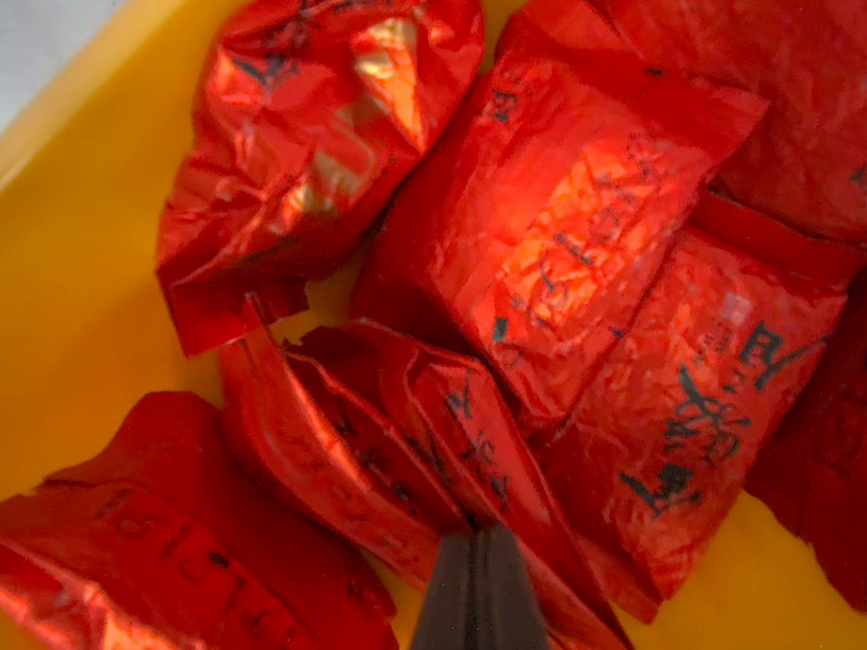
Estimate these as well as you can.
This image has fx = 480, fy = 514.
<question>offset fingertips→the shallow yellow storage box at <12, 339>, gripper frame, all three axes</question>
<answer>Approximately 8.2cm to the left, 4.2cm up and 0.8cm forward.</answer>
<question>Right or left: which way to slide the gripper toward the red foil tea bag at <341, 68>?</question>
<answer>left</answer>
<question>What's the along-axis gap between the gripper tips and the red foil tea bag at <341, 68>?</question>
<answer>That'd be 2.7cm.</answer>
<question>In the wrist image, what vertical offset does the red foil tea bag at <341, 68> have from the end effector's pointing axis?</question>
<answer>Offset is 8.2cm up.</answer>
